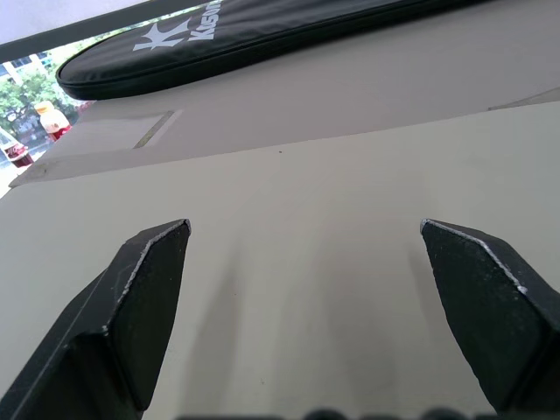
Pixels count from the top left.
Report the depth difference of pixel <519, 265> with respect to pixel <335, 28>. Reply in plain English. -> -25.0 centimetres, approximately.
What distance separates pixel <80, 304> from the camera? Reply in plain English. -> Approximately 6.2 centimetres.
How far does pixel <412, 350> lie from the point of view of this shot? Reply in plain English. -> Around 9.9 centimetres.
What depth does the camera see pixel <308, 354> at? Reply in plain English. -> It's roughly 11.0 centimetres from the lens.
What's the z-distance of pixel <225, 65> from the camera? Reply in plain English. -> That's 32.5 centimetres.
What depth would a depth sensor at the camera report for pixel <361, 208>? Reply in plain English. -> 15.2 centimetres, roughly.
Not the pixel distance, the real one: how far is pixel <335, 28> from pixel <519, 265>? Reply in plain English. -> It's about 30.8 centimetres.
